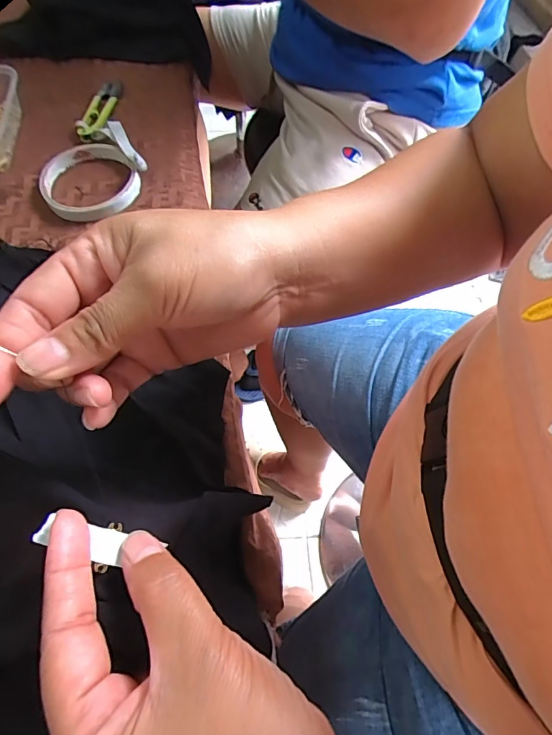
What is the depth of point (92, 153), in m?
0.376
